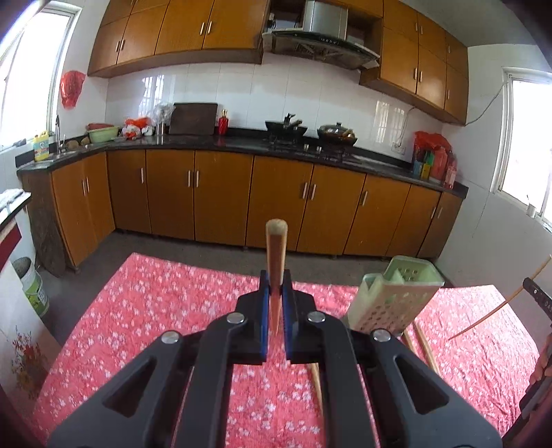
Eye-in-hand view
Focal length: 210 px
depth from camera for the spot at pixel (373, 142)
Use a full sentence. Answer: The range from the camera to the spot at pixel (373, 142) is 1.78 meters.
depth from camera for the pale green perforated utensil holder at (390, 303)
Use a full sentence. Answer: The range from the camera to the pale green perforated utensil holder at (390, 303) is 0.27 meters.
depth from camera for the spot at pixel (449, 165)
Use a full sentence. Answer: The range from the camera to the spot at pixel (449, 165) is 1.43 meters.
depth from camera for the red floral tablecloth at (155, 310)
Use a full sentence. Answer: The range from the camera to the red floral tablecloth at (155, 310) is 0.31 meters.
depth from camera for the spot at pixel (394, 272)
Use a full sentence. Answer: The range from the camera to the spot at pixel (394, 272) is 0.31 meters.
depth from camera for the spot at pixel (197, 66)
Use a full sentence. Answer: The range from the camera to the spot at pixel (197, 66) is 1.42 meters.
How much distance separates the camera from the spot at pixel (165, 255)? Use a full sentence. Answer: The distance between the lens and the spot at pixel (165, 255) is 1.40 meters.
